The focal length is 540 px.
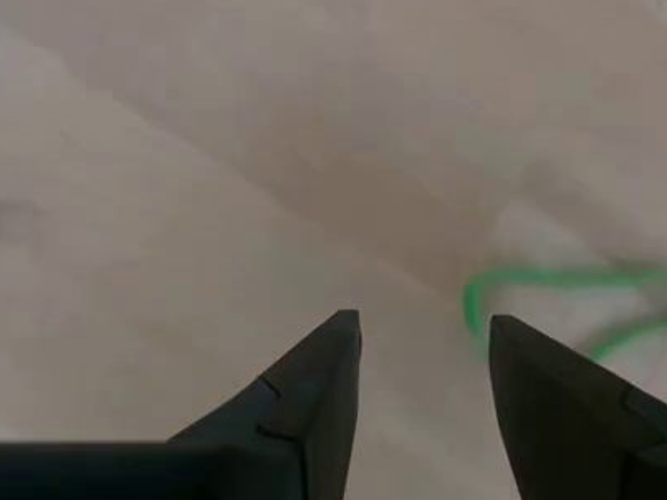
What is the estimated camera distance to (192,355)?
0.15m

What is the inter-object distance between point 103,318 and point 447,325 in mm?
94

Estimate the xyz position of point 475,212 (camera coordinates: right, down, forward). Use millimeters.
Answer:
(39, -10, 145)

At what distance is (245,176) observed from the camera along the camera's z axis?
0.465 feet

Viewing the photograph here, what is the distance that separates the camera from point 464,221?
0.475 feet

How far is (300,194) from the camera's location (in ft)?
0.47

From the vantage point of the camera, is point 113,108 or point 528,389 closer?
point 528,389

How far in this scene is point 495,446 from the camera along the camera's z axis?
6.23 inches

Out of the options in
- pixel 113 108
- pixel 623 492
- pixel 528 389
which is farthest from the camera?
pixel 113 108

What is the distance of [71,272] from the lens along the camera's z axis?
14.5 cm

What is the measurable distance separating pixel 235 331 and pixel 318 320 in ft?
0.07

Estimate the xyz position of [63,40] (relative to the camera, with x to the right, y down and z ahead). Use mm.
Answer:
(-66, -51, 134)

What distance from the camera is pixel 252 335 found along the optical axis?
15.0 cm

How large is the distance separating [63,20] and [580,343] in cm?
16.2

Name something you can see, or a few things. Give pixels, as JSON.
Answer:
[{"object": "green rubber band", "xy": [590, 298]}]

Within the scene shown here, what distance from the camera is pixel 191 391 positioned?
6.01 inches

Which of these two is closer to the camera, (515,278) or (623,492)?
(623,492)
